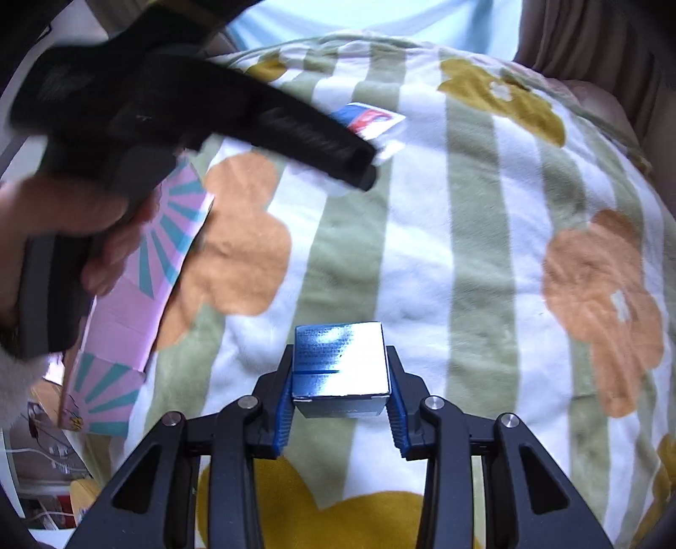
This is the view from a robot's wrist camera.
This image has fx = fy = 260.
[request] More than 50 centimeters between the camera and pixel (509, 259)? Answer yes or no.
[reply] no
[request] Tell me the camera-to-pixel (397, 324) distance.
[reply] 22.1 centimeters
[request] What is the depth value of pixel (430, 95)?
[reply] 29.2 centimeters
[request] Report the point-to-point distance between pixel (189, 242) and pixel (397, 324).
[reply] 24.2 centimeters
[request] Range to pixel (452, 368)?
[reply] 20.0 centimeters
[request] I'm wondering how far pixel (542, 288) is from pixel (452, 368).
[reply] 14.1 centimeters
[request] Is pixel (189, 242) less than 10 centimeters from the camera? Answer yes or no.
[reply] no
